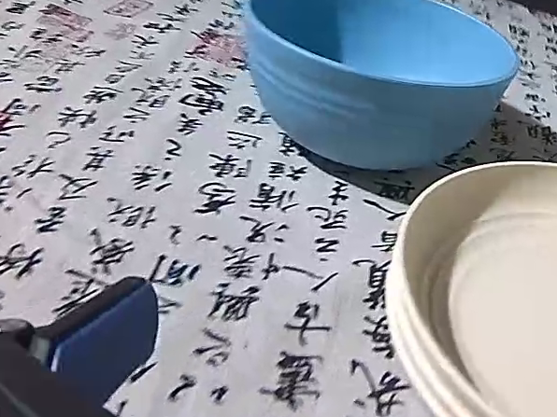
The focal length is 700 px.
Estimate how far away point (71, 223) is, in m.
0.281
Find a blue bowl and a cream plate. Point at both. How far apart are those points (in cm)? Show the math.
Blue bowl: at (392, 107), depth ≈ 32.1 cm
Cream plate: at (507, 258), depth ≈ 30.1 cm
Gap across the image ≈ 8.4 cm
Depth gap = 32.1 − 30.1 = 2.0 cm
Total distance = √(gap across the image² + depth gap²) = √(8.4² + 2.0²) = 8.6 cm
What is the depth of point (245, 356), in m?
0.240
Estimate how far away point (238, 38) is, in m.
0.504
